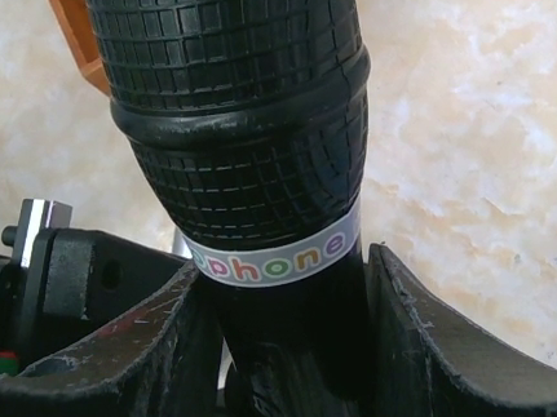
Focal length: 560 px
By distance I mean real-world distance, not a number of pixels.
How far does pixel (230, 40) sit from pixel (1, 300)? Roughly is fine. Tell me briefly.
roughly 10 centimetres

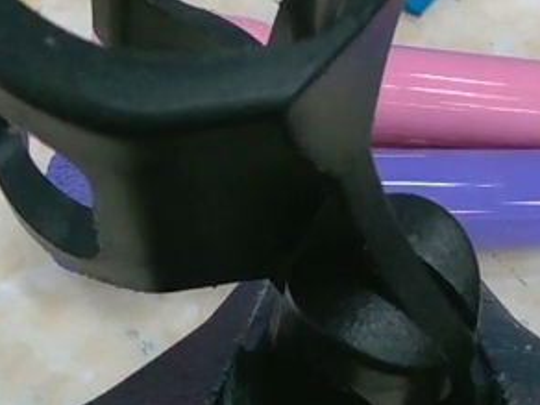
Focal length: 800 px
How far does pixel (463, 36) sit from pixel (503, 289)? Roughly is fine. Tell me briefly.
roughly 11 centimetres

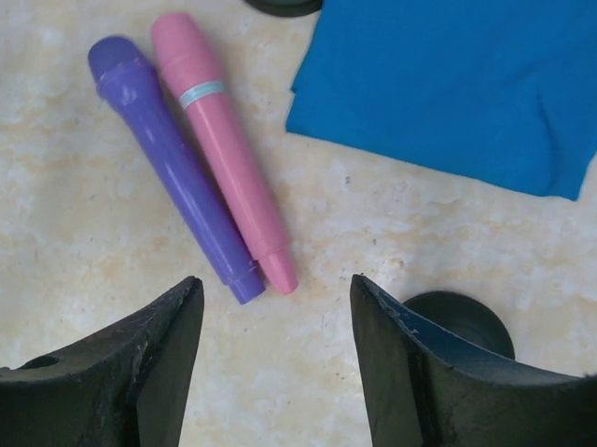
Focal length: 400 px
How far does pixel (95, 274) sit from pixel (333, 41)? Roughly is fine. Tell me briefly.
roughly 28 centimetres

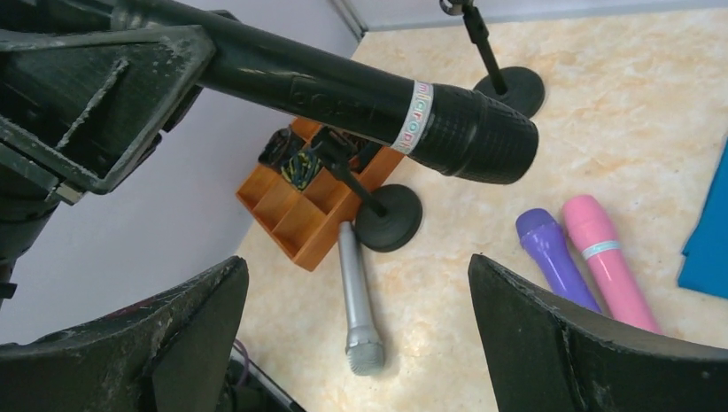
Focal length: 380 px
How far does pixel (244, 217) sit from pixel (255, 312)? Roughly is fine. Tell me briefly.
roughly 24 centimetres

